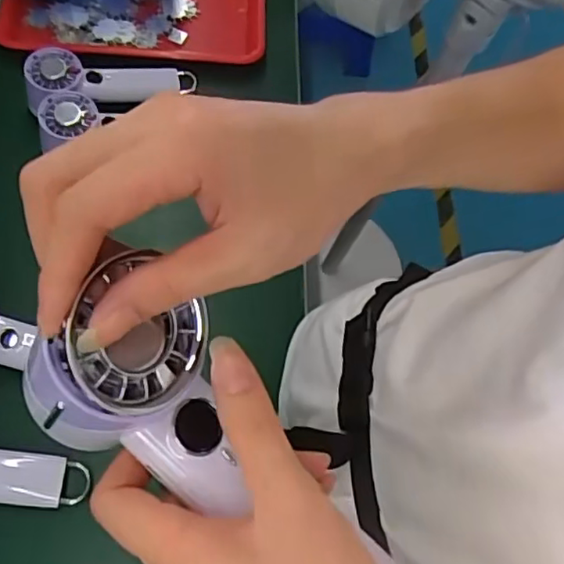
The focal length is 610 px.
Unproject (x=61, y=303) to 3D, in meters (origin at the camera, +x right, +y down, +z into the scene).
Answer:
(-0.072, 0.007, 0.193)

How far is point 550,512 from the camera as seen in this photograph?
0.247 metres

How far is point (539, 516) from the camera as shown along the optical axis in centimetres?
25.1

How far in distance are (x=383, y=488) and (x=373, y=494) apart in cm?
1.4

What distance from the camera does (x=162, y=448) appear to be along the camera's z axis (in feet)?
0.784

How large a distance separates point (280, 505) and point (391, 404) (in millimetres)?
153

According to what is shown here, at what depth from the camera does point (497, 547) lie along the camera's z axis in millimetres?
269

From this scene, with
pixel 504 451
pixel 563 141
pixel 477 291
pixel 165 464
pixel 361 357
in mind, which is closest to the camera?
pixel 165 464

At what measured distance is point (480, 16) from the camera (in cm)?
66.9

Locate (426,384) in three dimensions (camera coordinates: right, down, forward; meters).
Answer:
(0.074, 0.052, 0.334)

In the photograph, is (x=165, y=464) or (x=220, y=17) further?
(x=220, y=17)

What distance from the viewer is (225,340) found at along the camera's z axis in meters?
0.232

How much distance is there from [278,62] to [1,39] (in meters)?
0.936

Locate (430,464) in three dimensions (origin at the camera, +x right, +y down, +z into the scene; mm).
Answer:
(69, 85, 307)

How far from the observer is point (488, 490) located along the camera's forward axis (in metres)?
0.273

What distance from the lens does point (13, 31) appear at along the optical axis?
2.268 ft

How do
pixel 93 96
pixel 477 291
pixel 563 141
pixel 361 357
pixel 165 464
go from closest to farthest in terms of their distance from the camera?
pixel 165 464 < pixel 563 141 < pixel 477 291 < pixel 361 357 < pixel 93 96

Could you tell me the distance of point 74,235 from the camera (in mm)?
184

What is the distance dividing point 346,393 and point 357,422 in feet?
0.073

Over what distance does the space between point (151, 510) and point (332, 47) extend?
1587mm

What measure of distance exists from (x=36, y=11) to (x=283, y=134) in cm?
66.1

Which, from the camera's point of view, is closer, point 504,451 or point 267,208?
point 267,208
